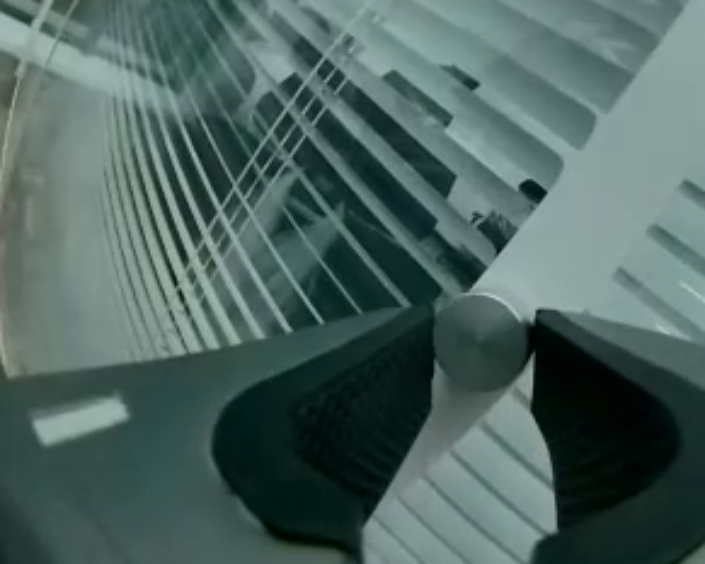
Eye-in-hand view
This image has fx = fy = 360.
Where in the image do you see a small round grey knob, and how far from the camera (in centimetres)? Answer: 485,344, 10.9 cm
